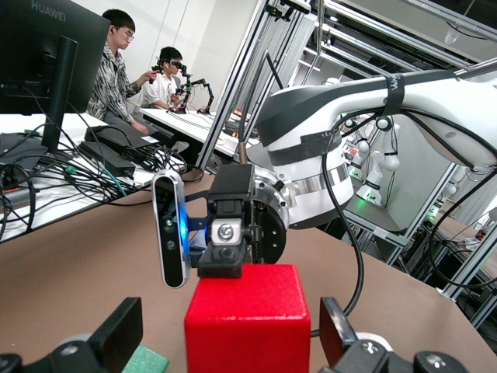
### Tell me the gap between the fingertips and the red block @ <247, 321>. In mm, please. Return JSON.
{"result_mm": 36}

